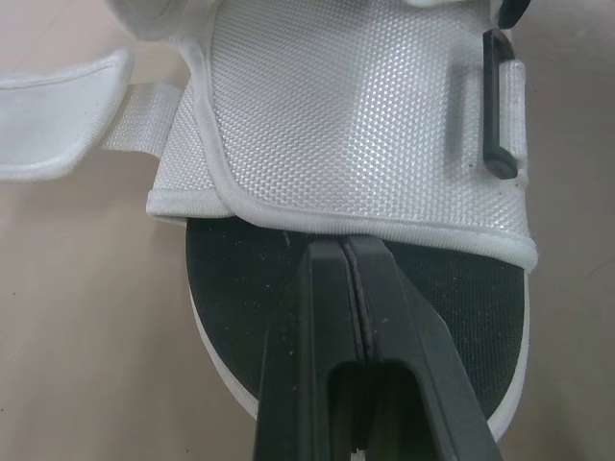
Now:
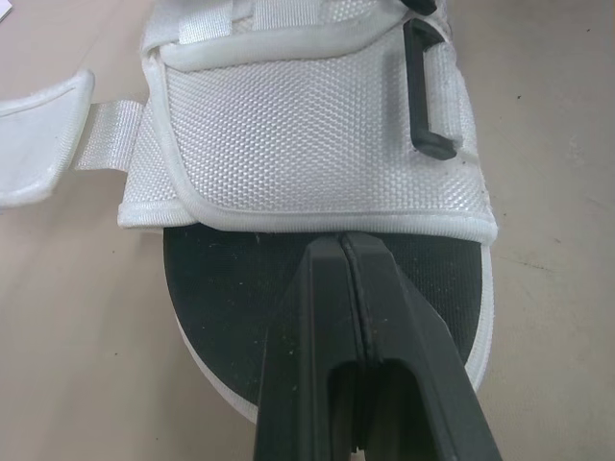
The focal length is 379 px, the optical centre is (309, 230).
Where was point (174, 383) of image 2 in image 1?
[185, 380]
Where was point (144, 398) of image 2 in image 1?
[151, 396]
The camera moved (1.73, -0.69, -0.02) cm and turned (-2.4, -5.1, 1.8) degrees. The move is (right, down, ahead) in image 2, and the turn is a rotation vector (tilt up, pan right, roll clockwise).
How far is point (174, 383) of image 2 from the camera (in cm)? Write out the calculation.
In image 1: (185, 380)
Lens distortion: small
Without the rotation = (185, 380) rotated by (2.4, 5.1, -1.8) degrees = (227, 362)
Disparity in x = 227 − 174 = 53 px
Pixels from centre = 227 − 309 = -82 px
Depth = (focal length × move right − pixels from centre × move ahead) ÷ disparity = (379 × 1.73 − (-82) × (-0.02)) ÷ 53 = (655.67 − 1.64) ÷ 53 = 654.03 ÷ 53 = 12.3 cm
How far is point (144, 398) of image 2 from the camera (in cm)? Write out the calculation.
In image 1: (151, 396)
Lens distortion: small
Without the rotation = (151, 396) rotated by (2.4, 5.1, -1.8) degrees = (196, 377)
Disparity in x = 196 − 144 = 52 px
Pixels from centre = 196 − 309 = -113 px
Depth = (focal length × move right − pixels from centre × move ahead) ÷ disparity = (379 × 1.73 − (-113) × (-0.02)) ÷ 52 = (655.67 − 2.26) ÷ 52 = 653.41 ÷ 52 = 12.6 cm
